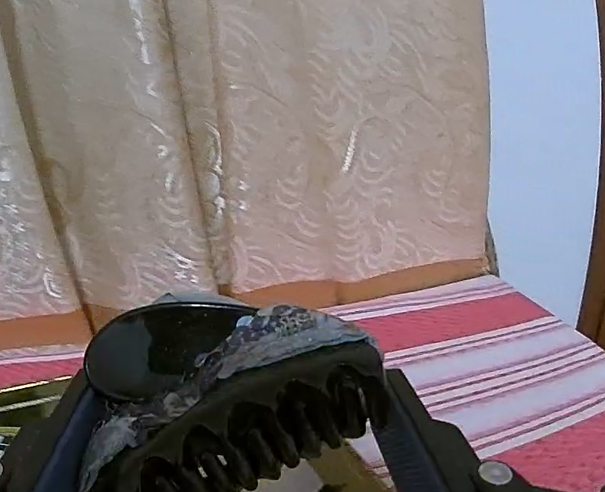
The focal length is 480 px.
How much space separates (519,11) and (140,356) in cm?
52.2

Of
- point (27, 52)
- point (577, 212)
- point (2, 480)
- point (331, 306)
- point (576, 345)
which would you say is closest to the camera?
point (2, 480)

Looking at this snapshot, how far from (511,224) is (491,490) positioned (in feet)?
1.638

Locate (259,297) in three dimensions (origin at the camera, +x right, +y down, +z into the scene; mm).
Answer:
(-35, 42, 382)

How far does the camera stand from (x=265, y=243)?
0.360 metres

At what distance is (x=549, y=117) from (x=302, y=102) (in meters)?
0.338

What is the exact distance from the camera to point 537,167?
504mm

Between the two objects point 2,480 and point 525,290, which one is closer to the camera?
point 2,480

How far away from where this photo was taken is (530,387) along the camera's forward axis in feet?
0.940

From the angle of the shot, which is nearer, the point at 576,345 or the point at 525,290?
the point at 576,345

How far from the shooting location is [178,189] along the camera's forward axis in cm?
32.8

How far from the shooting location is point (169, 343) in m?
0.103

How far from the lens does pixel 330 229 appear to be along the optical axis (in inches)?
14.97

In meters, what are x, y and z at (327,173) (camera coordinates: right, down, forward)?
(0.020, -0.055, 0.359)

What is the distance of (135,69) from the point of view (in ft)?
0.933

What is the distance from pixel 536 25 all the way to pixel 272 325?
0.516 metres

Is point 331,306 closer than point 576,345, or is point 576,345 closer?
point 576,345

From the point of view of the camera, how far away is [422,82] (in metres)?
0.348

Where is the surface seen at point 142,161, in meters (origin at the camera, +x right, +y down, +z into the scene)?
(-0.112, -0.060, 0.316)

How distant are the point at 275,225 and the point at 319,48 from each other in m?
0.136

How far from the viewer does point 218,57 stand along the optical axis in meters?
0.289

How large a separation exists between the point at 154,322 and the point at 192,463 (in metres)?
0.034

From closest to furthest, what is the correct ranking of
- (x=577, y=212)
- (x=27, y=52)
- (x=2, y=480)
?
(x=2, y=480) → (x=27, y=52) → (x=577, y=212)
